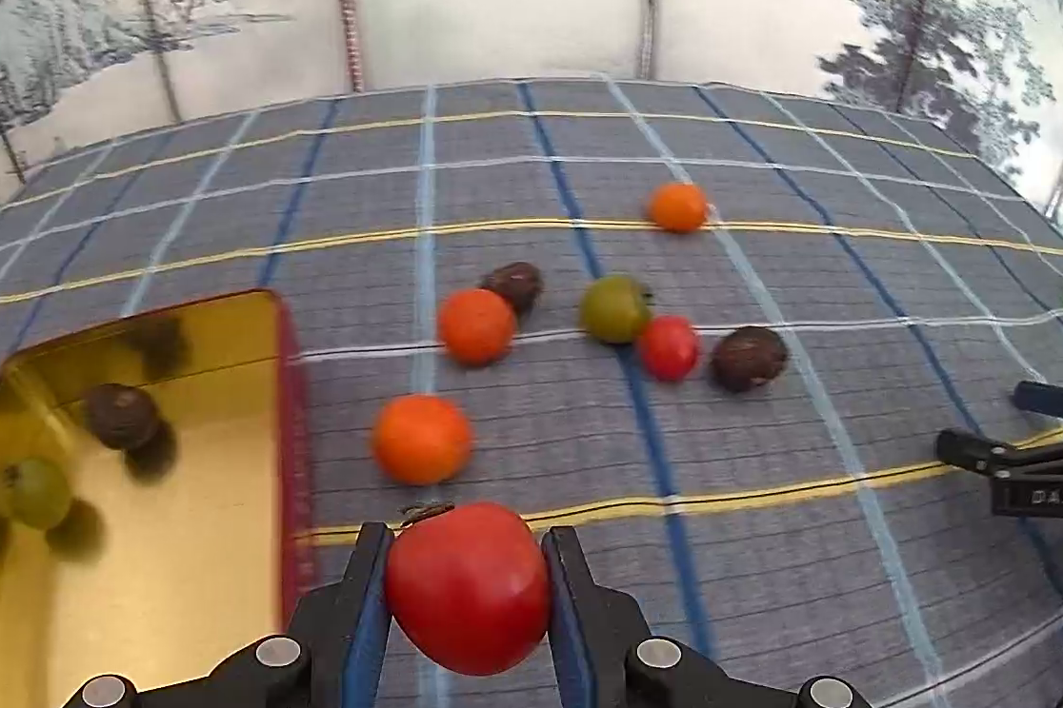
Q1. So that the arms' paths don't cross, which object should the right-hand arm in the image handle, the dark fruit at 750,356 or the red tomato at 470,592?
A1. The dark fruit

Q2. Suppose the robot spins its wrist half a turn around the camera's viewing axis. Would the red tomato at 470,592 then appear left or right of the dark fruit at 750,356?
A2. Right

Q3. Cutting a taut straight cable from the camera to each object, which object, the red tomato at 470,592 or the dark fruit at 750,356, gets the longer cable?
A3. The dark fruit

Q4. Someone says the dark fruit at 750,356 is farther from the camera than the red tomato at 470,592. Are they right?
A4. Yes

